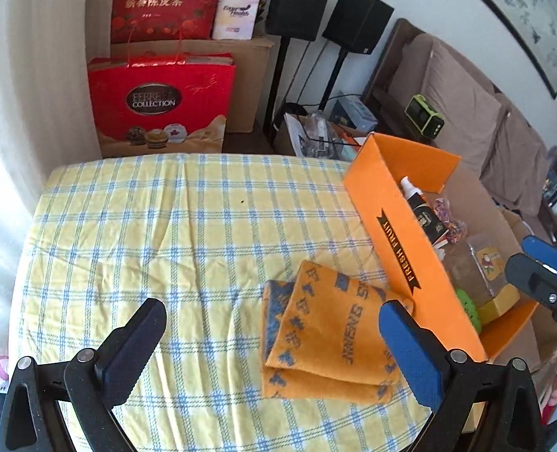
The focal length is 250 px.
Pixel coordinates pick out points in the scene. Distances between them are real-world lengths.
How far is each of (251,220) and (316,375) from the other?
178 mm

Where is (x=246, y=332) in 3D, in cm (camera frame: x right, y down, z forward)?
(-2.8, 9.5, 21.3)

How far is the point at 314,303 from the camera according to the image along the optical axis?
0.712ft

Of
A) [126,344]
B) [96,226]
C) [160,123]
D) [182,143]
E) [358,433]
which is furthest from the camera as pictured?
[182,143]

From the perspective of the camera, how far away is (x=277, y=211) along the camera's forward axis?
12.07 inches

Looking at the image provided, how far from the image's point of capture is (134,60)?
0.370 m

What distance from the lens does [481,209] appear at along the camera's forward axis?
0.350 meters

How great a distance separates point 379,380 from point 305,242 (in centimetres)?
17.0

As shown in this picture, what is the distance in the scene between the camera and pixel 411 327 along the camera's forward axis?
0.265ft

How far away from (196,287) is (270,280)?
7.3 centimetres

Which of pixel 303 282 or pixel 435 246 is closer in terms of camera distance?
pixel 303 282

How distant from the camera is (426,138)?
0.663m

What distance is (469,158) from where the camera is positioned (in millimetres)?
847

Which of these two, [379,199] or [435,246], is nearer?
[379,199]

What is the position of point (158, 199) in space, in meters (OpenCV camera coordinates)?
(-0.137, -0.031, 0.269)

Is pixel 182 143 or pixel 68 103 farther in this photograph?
pixel 182 143

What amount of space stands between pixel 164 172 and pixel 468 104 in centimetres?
111.0

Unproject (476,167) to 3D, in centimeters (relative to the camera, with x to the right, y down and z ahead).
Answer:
(90.4, -26.8, 88.6)

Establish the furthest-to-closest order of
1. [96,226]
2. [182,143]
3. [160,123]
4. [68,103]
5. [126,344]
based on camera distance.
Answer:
[182,143] → [160,123] → [68,103] → [96,226] → [126,344]

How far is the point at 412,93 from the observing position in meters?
0.782

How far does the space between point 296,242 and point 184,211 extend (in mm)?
130

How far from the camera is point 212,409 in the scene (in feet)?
0.533

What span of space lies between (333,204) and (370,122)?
66.0 centimetres
